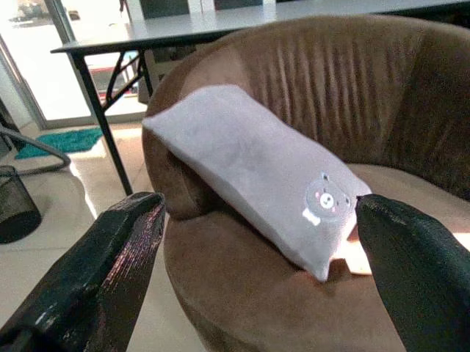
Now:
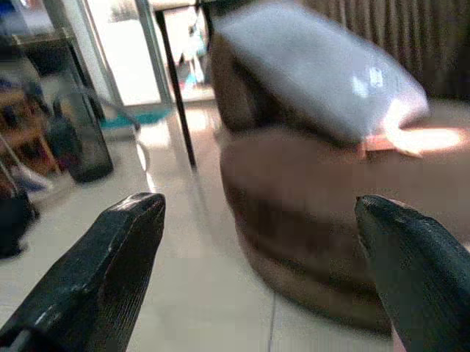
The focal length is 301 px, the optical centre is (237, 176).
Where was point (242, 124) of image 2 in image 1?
[184, 214]
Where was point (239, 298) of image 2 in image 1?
out of view
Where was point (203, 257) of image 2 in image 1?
[154, 337]
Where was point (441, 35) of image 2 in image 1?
[379, 108]
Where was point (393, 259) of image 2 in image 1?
on the gripper
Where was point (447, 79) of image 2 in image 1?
[385, 148]
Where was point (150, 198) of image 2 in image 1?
on the gripper
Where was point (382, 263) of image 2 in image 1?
on the gripper
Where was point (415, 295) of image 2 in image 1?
on the gripper
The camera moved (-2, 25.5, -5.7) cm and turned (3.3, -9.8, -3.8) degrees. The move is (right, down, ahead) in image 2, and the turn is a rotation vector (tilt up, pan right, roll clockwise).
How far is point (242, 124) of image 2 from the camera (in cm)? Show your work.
Match in image 1: (184, 214)
Lens distortion: small
Without the rotation = (184, 214) rotated by (-3.3, 9.8, 3.8) degrees = (233, 229)
Parallax in y = 229 - 124 = 105 px
Pixels from centre = 229 - 176 = 53 px
Depth = (focal length * move down - pixels from centre * move ahead) / parallax = (301 * 25.5 - 53 * (-5.7)) / 105 = (7675.5 - (-302.1)) / 105 = 7977.6 / 105 = 76.0 cm
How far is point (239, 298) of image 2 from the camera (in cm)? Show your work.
Match in image 1: out of view, so can't triangulate
Estimated depth ~ 78.3 cm
